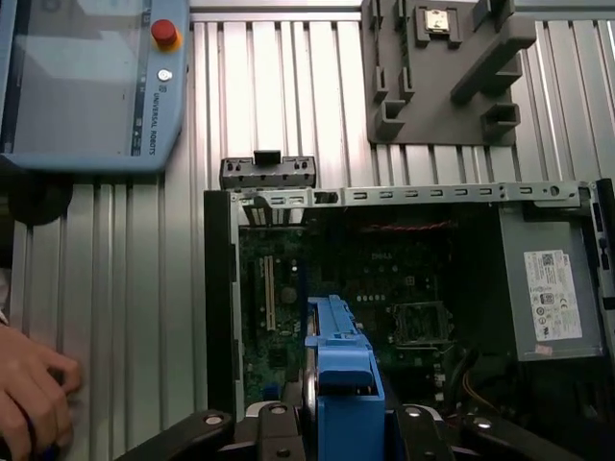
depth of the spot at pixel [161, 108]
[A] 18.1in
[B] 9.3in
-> [A] 18.1in
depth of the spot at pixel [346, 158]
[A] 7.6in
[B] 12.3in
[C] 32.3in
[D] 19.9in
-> [D] 19.9in
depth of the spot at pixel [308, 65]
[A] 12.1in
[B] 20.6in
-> [B] 20.6in
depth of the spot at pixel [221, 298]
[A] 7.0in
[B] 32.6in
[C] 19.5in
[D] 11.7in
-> [D] 11.7in
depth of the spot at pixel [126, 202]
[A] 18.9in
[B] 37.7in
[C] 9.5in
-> [A] 18.9in
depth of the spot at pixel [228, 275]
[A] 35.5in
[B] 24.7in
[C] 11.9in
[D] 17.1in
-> [C] 11.9in
